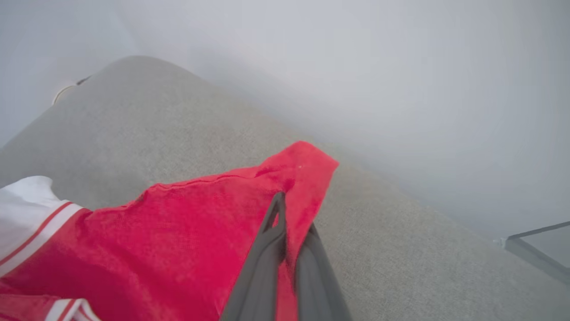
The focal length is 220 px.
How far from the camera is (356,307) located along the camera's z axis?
0.798ft

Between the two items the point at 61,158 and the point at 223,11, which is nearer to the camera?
the point at 61,158

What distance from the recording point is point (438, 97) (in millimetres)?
329

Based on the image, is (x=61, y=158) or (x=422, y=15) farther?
(x=61, y=158)

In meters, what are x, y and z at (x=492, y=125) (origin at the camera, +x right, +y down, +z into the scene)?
(0.308, -0.049, 0.319)

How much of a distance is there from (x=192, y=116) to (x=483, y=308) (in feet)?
1.575

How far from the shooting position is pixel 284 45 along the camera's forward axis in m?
0.394

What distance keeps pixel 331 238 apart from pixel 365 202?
73 millimetres

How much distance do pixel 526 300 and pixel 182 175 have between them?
480 mm

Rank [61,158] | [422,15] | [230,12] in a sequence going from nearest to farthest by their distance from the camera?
[422,15] < [61,158] < [230,12]

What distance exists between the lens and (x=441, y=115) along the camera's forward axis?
350mm

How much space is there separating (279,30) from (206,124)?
20.2 centimetres

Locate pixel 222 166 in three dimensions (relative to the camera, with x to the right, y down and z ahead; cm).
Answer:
(-9.0, 1.0, 32.5)

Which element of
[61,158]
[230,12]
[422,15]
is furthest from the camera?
[230,12]

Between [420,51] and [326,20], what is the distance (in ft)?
0.454

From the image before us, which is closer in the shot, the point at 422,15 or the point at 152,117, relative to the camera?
the point at 422,15

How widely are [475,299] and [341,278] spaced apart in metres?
0.166

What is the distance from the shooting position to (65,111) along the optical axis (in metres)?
0.378

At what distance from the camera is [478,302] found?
25.3 cm

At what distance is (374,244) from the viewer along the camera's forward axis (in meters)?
0.279

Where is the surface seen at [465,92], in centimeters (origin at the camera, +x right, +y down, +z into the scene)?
(25.4, -9.4, 30.4)

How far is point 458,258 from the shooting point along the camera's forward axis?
0.278m

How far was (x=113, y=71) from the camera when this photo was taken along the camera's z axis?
1.412 feet
